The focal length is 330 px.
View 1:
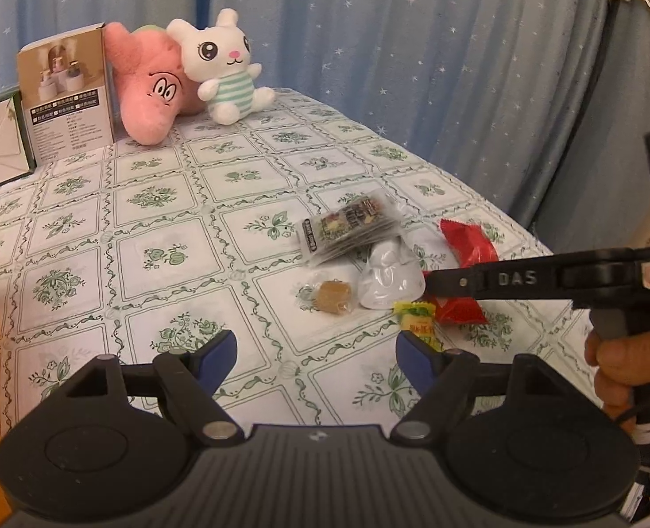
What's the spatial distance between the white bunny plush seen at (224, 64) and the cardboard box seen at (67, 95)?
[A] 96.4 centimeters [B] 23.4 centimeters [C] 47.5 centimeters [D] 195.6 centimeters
B

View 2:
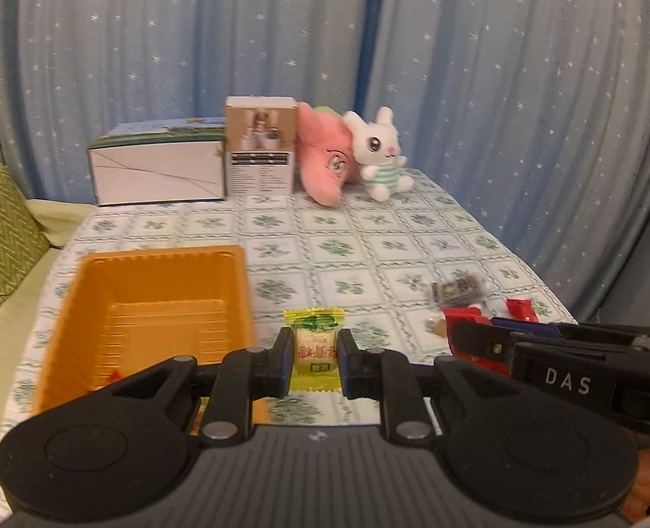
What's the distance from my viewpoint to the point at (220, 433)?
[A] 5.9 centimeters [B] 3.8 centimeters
A

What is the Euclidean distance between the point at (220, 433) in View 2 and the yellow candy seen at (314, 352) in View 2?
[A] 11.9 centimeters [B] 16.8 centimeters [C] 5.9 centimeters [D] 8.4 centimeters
D

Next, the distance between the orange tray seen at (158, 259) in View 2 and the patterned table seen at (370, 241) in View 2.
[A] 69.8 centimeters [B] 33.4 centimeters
B

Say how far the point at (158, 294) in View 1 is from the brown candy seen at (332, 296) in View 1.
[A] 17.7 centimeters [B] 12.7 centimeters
B

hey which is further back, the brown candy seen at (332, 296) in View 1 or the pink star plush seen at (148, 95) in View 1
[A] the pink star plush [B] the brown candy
A

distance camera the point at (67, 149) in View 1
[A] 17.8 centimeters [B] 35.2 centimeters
B

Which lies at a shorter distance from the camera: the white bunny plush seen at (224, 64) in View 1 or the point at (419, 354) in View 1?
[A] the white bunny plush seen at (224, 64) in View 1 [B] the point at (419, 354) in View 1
B

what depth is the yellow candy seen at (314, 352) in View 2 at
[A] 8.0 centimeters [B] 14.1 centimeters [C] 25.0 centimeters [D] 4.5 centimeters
B

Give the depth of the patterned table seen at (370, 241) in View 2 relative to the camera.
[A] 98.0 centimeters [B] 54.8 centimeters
B

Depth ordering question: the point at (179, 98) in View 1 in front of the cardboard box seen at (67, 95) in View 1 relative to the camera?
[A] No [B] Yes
A

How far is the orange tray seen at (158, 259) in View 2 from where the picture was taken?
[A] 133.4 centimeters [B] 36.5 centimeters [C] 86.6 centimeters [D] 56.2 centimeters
B

